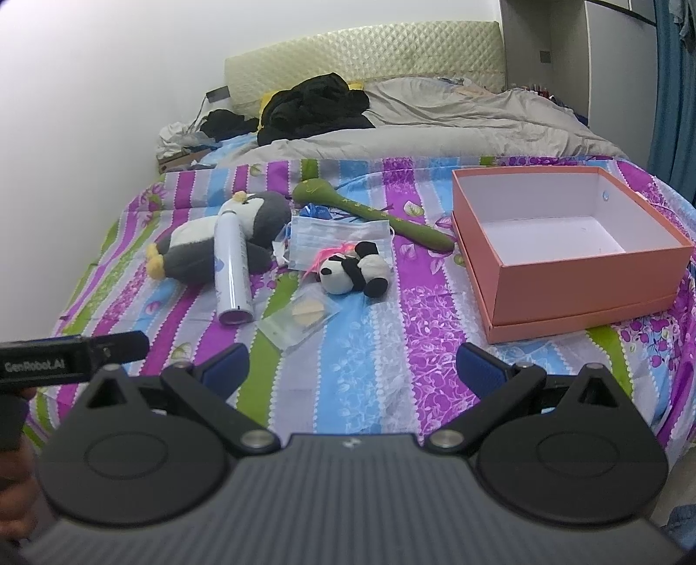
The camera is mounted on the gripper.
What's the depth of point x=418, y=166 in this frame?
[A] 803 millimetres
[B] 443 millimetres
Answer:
A
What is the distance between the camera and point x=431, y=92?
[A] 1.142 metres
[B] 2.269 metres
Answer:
A
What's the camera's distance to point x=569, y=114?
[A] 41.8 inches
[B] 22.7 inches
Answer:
A
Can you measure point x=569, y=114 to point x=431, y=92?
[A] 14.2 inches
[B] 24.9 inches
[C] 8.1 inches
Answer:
B
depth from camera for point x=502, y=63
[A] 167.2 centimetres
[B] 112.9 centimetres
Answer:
A
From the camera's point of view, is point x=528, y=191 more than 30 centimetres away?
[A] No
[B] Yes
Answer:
B
